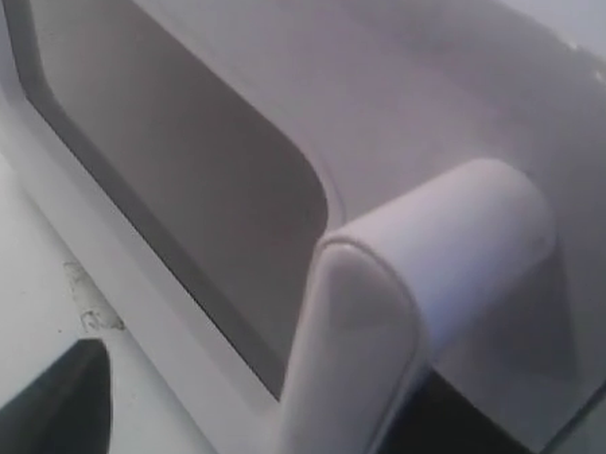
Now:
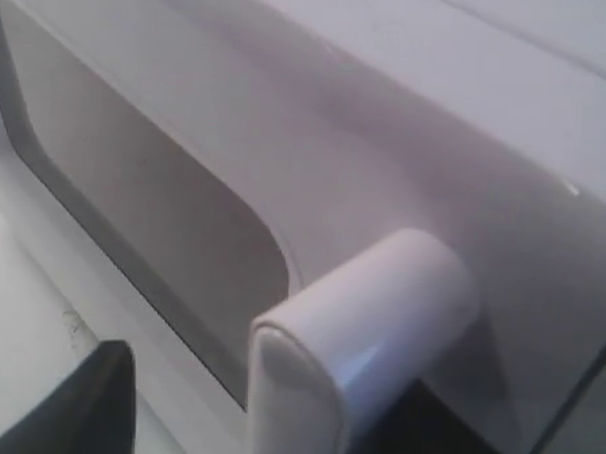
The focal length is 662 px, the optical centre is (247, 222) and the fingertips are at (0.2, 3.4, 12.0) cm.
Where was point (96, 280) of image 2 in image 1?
[102, 227]
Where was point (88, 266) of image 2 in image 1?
[95, 212]
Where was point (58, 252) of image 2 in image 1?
[65, 197]
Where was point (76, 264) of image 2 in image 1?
[82, 210]
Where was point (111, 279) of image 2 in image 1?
[118, 226]
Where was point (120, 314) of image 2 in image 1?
[127, 266]
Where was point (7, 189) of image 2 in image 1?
[16, 135]
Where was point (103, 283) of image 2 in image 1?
[109, 230]
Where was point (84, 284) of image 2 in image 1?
[89, 232]
